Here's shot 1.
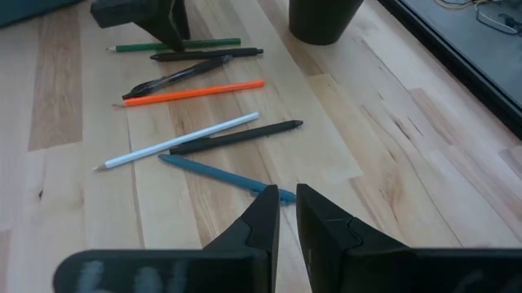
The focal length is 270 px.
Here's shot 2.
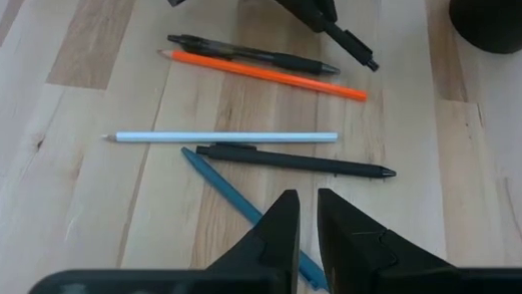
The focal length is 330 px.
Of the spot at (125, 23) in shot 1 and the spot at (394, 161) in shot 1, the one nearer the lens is the spot at (125, 23) in shot 1.
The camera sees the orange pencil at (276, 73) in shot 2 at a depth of 26.2 cm.
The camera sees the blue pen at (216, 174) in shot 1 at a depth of 25.3 cm.
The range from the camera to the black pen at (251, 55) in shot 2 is 26.8 cm.
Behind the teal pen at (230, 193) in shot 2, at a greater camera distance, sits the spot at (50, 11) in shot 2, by 5.4 cm.
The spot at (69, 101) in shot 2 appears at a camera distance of 25.2 cm.
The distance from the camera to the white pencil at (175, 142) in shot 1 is 26.9 cm.
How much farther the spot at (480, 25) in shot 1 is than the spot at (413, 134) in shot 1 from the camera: 199.9 cm.
